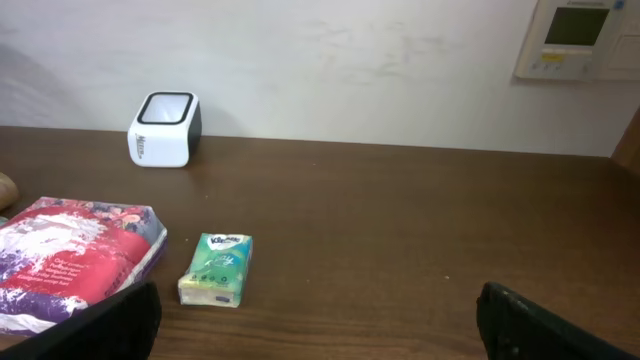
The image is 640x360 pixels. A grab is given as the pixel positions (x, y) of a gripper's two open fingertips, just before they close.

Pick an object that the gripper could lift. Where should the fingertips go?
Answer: [[174, 298], [258, 252]]

